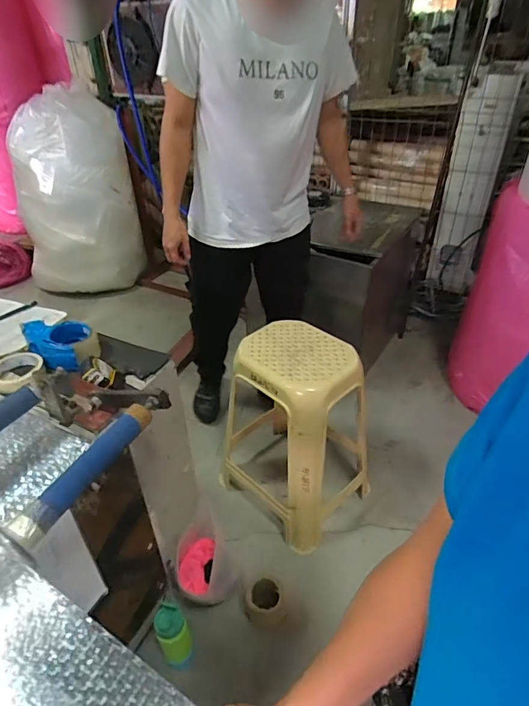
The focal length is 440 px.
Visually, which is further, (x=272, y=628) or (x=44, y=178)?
(x=44, y=178)

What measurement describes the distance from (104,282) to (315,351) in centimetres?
180.8

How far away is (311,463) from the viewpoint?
1.196 metres

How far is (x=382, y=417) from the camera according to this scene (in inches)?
71.78

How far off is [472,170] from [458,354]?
2.886 ft

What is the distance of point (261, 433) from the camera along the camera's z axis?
1757 millimetres

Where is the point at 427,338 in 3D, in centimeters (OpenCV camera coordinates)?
(83.7, -7.2, 224.8)

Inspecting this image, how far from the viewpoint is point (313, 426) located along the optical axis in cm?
114.0

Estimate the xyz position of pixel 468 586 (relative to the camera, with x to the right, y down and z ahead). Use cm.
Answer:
(12.9, 14.8, 27.8)

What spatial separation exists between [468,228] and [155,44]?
1737 millimetres

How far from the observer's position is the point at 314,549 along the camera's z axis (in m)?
1.363

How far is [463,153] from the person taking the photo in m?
2.032

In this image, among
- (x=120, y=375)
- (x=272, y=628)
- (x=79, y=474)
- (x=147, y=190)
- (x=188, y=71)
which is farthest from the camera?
(x=147, y=190)

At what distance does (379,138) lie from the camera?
2.422m

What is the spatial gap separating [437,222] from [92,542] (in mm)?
2087

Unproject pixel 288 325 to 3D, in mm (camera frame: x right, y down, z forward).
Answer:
(71, -82, 1317)

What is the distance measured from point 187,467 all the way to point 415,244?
1.764m

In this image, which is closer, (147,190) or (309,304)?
(309,304)

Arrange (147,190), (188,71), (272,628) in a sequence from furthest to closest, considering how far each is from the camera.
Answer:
(147,190)
(272,628)
(188,71)

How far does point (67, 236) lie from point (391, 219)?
1700mm

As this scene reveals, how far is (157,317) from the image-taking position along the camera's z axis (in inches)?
103.51

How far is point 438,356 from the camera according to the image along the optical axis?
85.38 inches

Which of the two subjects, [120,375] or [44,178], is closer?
[120,375]
